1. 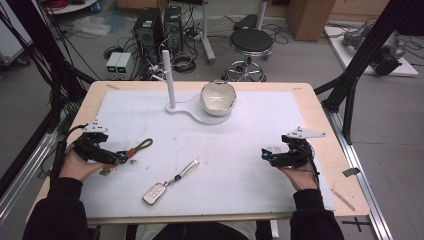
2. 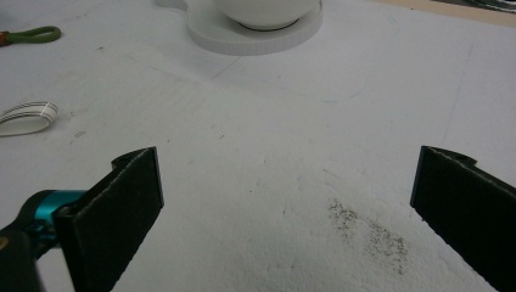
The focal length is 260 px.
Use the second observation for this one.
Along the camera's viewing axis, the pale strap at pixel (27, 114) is 22.2cm out.
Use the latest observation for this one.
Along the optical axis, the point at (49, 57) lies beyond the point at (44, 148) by 9.5cm.
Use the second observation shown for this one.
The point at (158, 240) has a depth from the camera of 16.4cm.
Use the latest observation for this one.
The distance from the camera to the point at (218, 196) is 18.0cm.
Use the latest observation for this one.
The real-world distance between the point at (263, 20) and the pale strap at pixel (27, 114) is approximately 22.8cm.
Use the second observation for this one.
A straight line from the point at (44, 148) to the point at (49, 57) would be 16.2cm long.
